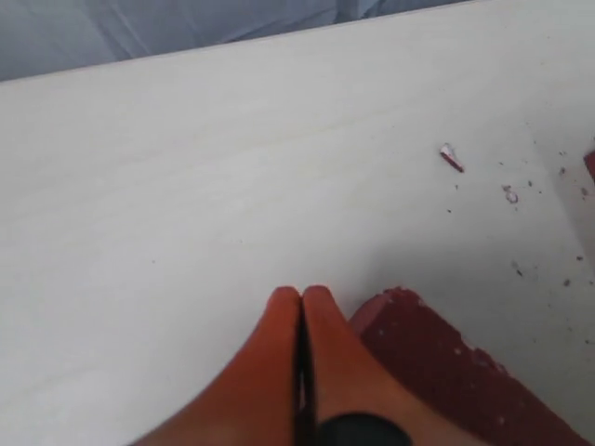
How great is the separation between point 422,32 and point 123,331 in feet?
0.597

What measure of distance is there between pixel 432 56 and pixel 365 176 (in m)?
0.068

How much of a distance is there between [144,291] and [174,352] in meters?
0.025

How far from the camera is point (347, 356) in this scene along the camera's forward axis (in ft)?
0.271

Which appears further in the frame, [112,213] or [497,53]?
[497,53]

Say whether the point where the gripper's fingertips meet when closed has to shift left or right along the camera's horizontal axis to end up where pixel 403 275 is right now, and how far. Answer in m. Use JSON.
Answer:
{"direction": "right", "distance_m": 0.040}

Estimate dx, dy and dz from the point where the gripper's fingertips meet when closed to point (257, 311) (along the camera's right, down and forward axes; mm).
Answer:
(-16, 9, 53)

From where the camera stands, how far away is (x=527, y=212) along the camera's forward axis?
7.52 inches

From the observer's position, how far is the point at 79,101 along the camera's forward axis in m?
0.194

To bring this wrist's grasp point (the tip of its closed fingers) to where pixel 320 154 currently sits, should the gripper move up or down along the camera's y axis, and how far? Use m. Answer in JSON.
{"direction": "up", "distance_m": 0.052}

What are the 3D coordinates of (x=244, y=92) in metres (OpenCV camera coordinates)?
(-0.023, -0.048, 0.200)

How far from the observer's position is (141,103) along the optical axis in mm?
195

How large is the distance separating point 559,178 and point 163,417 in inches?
7.19

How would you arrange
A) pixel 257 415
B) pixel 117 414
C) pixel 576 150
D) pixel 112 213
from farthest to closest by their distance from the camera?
1. pixel 576 150
2. pixel 112 213
3. pixel 117 414
4. pixel 257 415

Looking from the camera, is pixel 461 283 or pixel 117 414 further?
pixel 461 283

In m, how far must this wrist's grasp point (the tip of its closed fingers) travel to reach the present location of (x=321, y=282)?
0.058

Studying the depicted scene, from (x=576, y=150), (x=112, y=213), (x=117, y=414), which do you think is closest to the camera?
(x=117, y=414)

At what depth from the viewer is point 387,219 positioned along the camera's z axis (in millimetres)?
186

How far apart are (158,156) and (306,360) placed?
0.392ft

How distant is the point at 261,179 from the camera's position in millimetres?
188

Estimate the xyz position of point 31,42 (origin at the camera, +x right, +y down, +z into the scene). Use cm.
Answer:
(-12.4, -7.5, 21.7)

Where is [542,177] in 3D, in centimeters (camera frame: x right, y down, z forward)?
(10.4, -1.0, 19.6)

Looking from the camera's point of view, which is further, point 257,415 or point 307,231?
point 307,231

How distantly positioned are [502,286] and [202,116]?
14.0 centimetres

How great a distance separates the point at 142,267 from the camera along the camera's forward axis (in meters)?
0.174

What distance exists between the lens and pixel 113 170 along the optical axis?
18.5 centimetres

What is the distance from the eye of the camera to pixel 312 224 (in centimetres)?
18.4
